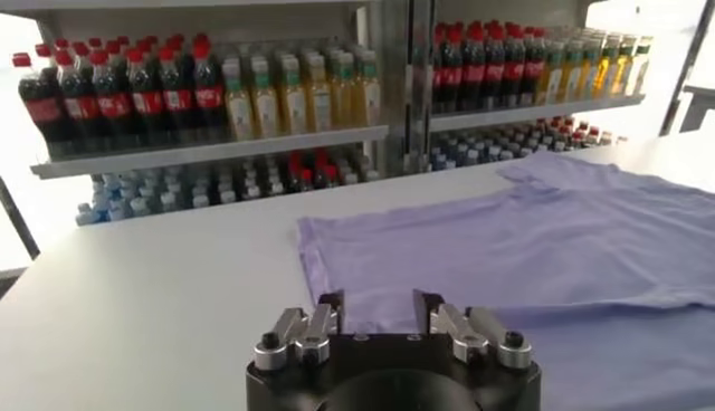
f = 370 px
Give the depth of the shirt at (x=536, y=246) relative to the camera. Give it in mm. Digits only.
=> 405
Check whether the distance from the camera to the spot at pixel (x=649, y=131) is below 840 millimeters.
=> nope
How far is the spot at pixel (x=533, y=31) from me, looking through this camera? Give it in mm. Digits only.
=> 1141
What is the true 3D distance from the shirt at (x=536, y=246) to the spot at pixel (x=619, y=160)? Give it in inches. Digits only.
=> 13.9
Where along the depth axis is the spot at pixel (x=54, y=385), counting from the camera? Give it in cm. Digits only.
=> 26.5
